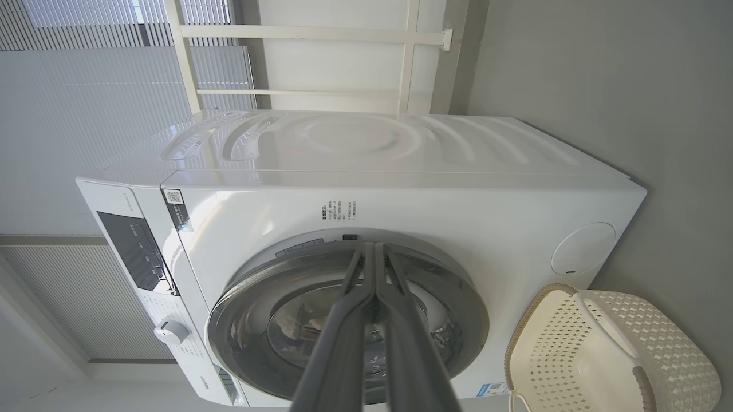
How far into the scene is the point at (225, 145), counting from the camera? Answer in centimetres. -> 45.1
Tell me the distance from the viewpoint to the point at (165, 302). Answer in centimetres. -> 45.2
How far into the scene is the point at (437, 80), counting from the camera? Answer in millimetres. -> 1055
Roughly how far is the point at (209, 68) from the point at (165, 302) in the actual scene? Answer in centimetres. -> 82.6
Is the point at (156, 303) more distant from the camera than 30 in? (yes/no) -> No.
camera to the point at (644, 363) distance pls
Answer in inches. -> 11.1
